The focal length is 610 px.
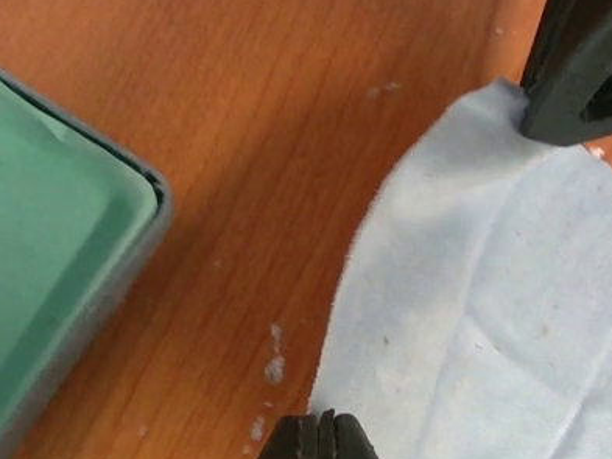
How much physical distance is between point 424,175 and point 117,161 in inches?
2.99

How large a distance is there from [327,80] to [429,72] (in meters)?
0.030

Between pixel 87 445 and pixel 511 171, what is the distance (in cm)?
13.3

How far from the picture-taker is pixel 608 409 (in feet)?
0.557

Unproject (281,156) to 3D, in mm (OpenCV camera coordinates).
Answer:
(-7, -20, 171)

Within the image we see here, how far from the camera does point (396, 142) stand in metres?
0.175

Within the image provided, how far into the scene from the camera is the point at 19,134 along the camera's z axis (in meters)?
0.161

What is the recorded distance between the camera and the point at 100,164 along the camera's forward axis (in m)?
0.152

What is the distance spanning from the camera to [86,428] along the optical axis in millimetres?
156

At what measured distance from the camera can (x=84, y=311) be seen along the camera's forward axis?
143mm

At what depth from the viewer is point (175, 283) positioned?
16.3 cm

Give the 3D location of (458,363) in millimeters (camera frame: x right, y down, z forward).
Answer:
(42, 37, 166)

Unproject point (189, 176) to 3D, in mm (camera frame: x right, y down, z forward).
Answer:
(-32, -15, 168)

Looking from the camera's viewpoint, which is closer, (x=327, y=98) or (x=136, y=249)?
(x=136, y=249)

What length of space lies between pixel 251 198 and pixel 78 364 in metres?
0.063

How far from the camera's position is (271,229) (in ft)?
0.551

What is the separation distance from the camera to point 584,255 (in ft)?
0.576

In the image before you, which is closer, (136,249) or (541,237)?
(136,249)

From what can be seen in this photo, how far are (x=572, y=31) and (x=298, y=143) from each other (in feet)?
0.257

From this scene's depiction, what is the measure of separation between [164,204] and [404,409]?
0.082 meters

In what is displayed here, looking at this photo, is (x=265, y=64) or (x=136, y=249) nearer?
(x=136, y=249)
